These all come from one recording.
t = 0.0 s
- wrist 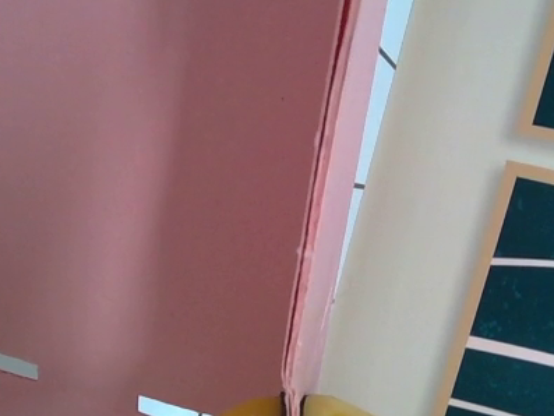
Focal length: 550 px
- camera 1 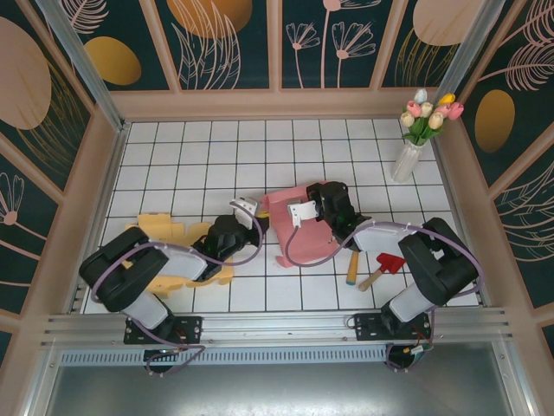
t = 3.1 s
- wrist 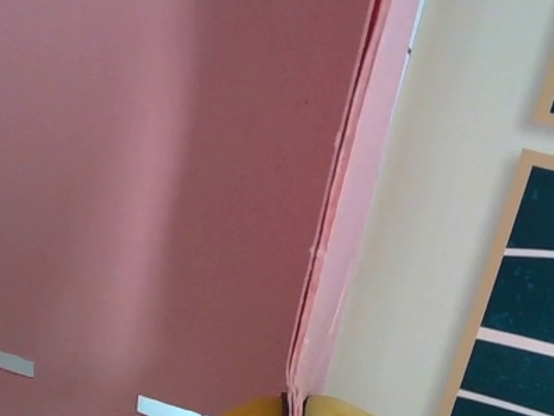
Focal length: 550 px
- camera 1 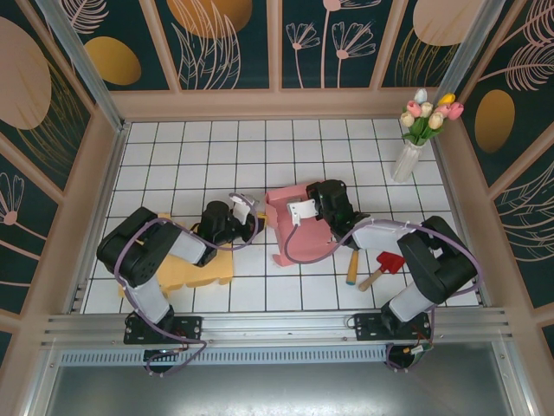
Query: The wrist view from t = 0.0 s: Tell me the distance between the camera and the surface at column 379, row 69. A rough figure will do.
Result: roughly 411 mm
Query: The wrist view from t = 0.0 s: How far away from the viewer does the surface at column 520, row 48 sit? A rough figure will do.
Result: roughly 449 mm
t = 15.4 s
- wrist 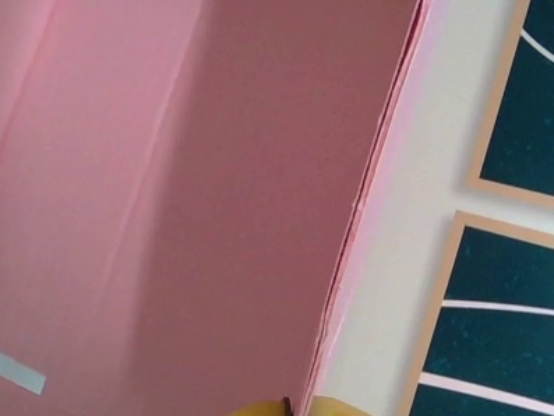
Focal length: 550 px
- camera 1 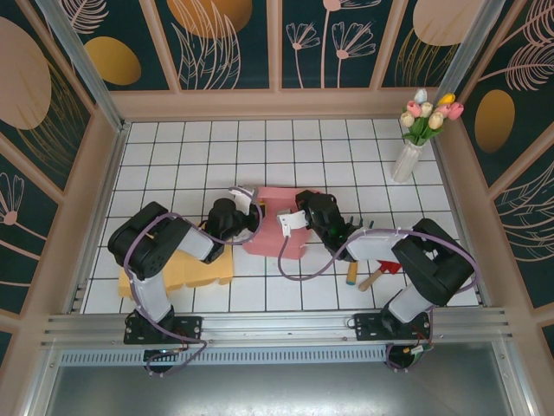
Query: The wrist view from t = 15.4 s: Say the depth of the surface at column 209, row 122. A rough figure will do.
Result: roughly 124 mm
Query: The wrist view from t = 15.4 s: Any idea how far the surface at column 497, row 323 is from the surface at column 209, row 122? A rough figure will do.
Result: roughly 426 mm
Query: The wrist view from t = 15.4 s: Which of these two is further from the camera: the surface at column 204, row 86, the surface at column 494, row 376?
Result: the surface at column 494, row 376
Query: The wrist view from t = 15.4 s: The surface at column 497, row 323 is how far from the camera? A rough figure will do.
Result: roughly 476 mm
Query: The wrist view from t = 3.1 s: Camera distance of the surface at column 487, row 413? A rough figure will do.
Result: roughly 454 mm
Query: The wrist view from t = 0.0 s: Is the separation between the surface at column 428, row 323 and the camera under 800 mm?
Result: yes
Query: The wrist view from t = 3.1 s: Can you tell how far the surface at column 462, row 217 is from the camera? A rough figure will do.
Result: roughly 460 mm
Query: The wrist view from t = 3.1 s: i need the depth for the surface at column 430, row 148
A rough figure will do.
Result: roughly 469 mm
